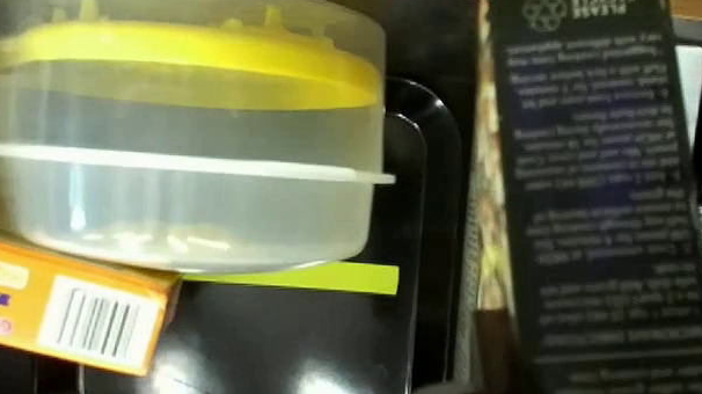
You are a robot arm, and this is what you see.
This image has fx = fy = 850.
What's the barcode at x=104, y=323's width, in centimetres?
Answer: roughly 2.9 centimetres
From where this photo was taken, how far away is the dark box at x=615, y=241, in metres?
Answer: roughly 0.141 metres
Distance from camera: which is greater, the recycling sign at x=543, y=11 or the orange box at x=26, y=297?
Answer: the orange box
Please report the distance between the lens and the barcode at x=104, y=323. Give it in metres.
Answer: roughly 0.348 metres
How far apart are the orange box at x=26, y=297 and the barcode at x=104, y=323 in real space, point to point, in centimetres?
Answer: roughly 3.1 centimetres
